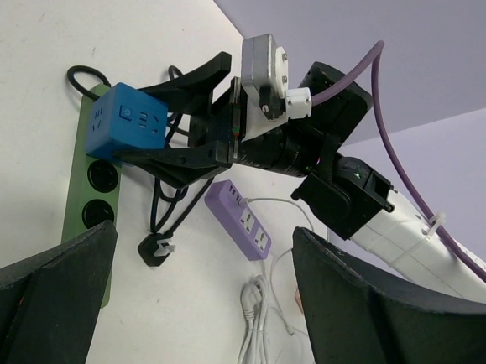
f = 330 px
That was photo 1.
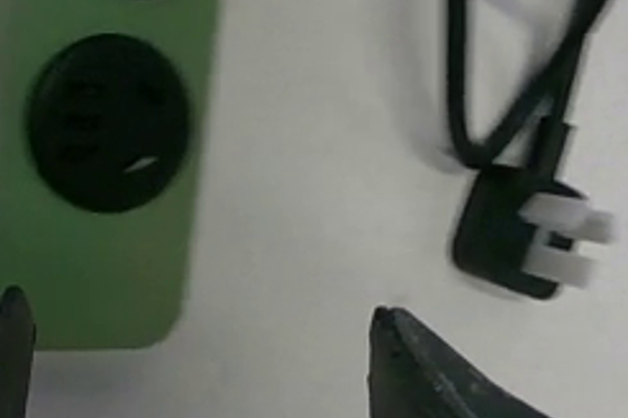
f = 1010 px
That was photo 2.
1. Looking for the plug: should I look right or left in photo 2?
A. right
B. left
A
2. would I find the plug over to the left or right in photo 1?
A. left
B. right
A
